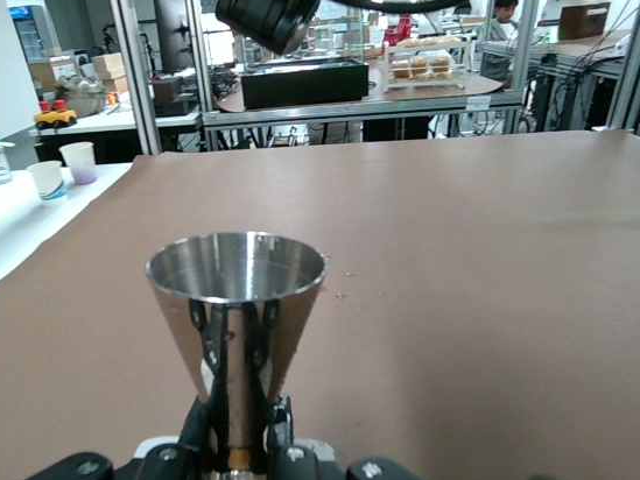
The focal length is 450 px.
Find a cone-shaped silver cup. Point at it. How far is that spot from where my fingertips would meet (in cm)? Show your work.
Where the fingertips would meet: pixel (242, 436), depth ≈ 16.4 cm
Cone-shaped silver cup: pixel (229, 347), depth ≈ 11.1 cm
Forward = object depth − fingertip depth = 11.1 − 16.4 = -5.3 cm
Right of the fingertips ≈ 0.0 cm
Down from the fingertips ≈ -4.2 cm
Distance = √(forward² + right² + down²) = √((-5.3)² + 0.0² + (-4.2)²) = 6.8 cm
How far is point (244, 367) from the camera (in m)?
0.12
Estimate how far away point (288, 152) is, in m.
1.15
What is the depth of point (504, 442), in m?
0.35
